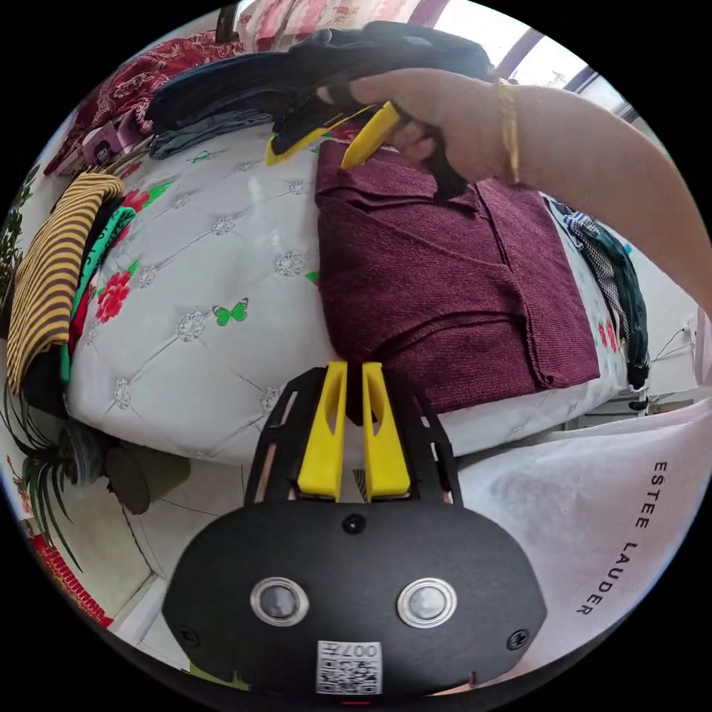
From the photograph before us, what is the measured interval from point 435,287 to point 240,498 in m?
1.192

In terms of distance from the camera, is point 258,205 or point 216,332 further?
point 258,205

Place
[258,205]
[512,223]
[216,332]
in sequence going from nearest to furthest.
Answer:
[216,332] < [258,205] < [512,223]

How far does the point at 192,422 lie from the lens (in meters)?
0.158

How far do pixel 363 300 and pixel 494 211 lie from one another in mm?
360

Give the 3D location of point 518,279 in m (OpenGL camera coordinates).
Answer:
(0.252, 0.130, -0.260)

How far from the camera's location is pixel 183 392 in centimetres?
15.8

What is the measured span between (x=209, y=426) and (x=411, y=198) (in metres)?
0.379

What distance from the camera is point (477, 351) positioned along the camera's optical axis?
8.43 inches

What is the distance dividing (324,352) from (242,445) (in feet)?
0.391

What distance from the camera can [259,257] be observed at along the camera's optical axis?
20.2 centimetres

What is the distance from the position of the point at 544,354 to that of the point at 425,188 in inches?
12.22

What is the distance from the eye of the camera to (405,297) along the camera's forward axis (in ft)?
0.650

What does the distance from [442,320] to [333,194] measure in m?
0.190

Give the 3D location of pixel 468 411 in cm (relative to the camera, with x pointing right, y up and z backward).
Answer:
(12.2, -5.7, -21.3)

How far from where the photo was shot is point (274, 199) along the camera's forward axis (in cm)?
21.9

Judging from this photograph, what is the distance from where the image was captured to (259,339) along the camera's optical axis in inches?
7.27

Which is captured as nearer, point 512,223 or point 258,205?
point 258,205

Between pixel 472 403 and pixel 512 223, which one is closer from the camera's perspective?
pixel 472 403

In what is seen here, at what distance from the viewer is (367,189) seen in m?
0.219

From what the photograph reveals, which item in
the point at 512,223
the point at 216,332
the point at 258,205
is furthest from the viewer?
the point at 512,223

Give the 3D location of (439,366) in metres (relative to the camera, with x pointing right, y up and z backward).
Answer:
(0.079, -0.006, -0.199)

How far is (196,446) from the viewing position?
0.532 ft
